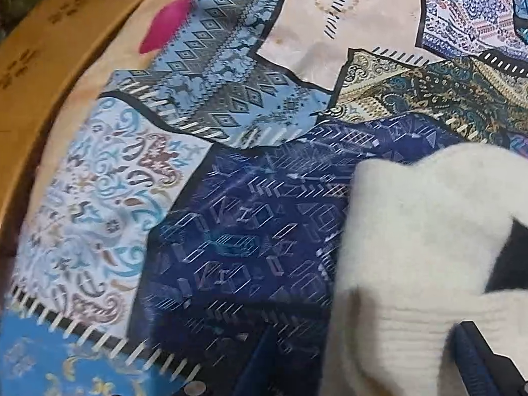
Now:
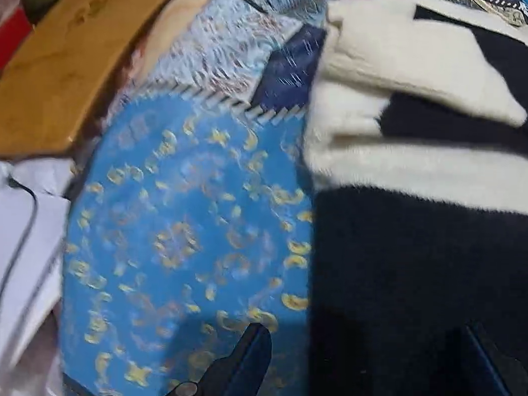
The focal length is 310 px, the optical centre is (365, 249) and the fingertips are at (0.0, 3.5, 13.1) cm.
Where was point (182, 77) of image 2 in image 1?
[42, 292]
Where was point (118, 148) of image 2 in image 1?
[11, 373]
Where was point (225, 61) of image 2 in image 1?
[90, 258]
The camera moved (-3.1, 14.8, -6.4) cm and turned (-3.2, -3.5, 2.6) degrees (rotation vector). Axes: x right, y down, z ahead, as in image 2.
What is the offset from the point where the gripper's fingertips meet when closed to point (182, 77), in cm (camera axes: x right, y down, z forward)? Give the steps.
Match in image 1: (42, 292)
Lens distortion: too large to triangulate
Estimated depth ~ 16.8 cm
Right of the camera ~ -13.1 cm
Down from the camera ~ -12.3 cm
From the fingertips = (right, down, depth) - fingertips = (-13.1, -12.3, 16.8) - (0.0, 3.5, 13.1) = (-13.1, -15.8, 3.7) cm
Would the fingertips close on that exact spot? no
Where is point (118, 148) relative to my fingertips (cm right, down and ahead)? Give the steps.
Match in image 1: (11, 373)
Lens distortion: too large to triangulate
Estimated depth ~ 15.4 cm
Right of the camera ~ -17.0 cm
Down from the camera ~ -6.9 cm
From the fingertips = (right, down, depth) - fingertips = (-17.0, -6.9, 15.4) - (0.0, 3.5, 13.1) = (-17.0, -10.4, 2.3) cm
Would the fingertips close on that exact spot? no
